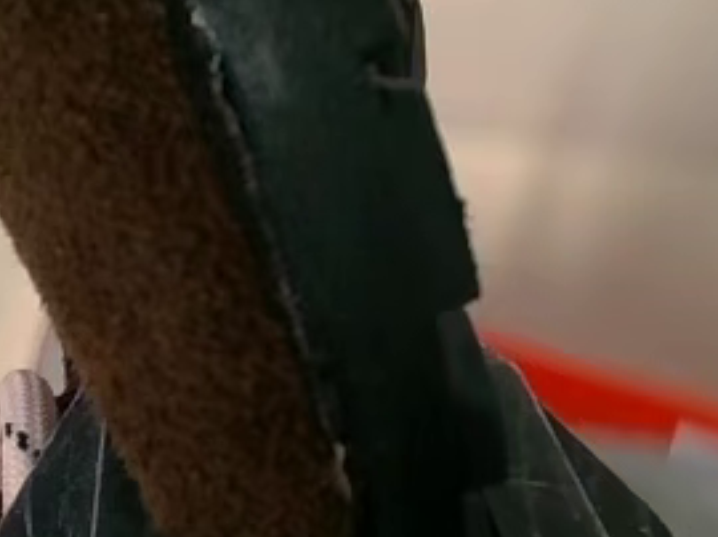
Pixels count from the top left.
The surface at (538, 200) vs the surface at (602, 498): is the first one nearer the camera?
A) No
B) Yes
A
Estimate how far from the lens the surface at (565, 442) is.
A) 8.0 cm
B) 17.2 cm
A
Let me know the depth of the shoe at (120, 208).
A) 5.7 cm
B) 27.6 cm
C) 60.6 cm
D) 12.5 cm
A
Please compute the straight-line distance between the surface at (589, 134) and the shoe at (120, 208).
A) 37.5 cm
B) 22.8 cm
B
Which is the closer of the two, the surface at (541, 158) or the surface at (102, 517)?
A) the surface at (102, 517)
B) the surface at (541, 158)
A
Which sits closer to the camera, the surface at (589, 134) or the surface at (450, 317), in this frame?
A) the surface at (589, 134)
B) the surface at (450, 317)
B
